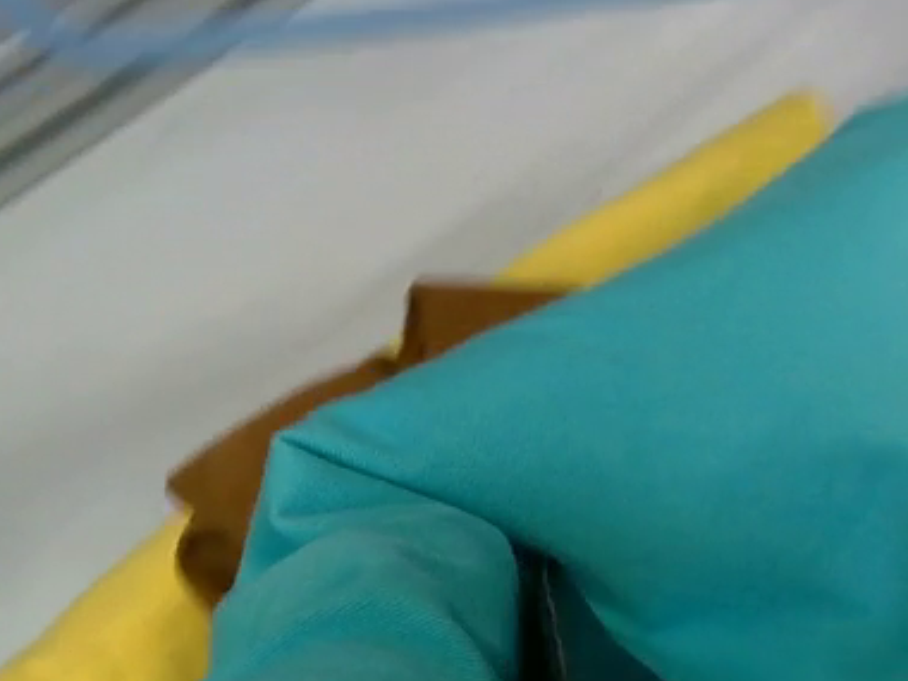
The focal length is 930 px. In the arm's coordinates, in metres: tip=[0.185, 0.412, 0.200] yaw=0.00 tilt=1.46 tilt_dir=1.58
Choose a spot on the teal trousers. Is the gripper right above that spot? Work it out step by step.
Teal trousers: at (820, 445)
Spot straight below the gripper: (505, 570)
Gap right in the picture: about 0.052 m
Gap up in the picture: about 0.018 m
Picture right, in the arm's axes = (cos(yaw), sin(yaw)) = (cos(0.00), sin(0.00)) = (1.000, 0.000)
Picture up, in the arm's axes = (-sin(yaw), cos(yaw)) = (0.000, 1.000)
Move = gap right * picture right + gap up * picture up = 0.052 * (1.000, 0.000) + 0.018 * (0.000, 1.000) = (0.052, 0.018) m
New position = tip + move = (0.185, 0.412) + (0.052, 0.018) = (0.237, 0.430) m
Distance to move = sqrt(0.052^2 + 0.018^2) = 0.055 m
Lined up (within 0.02 m)? 0.055 >= 0.02, so no
